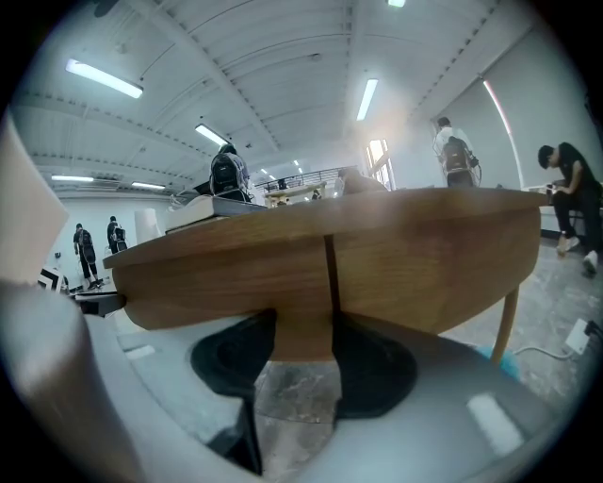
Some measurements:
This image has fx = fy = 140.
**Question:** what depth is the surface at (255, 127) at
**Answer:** 2.78 m

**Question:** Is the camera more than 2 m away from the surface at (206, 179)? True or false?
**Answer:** True

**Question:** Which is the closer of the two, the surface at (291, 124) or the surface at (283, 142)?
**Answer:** The surface at (291, 124)

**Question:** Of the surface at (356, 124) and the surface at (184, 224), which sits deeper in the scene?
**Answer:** The surface at (356, 124)

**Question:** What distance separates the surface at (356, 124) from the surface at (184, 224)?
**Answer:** 4.55 m

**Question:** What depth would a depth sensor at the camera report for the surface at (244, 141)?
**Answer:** 3.22 m

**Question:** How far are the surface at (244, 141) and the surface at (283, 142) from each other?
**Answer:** 1.12 m

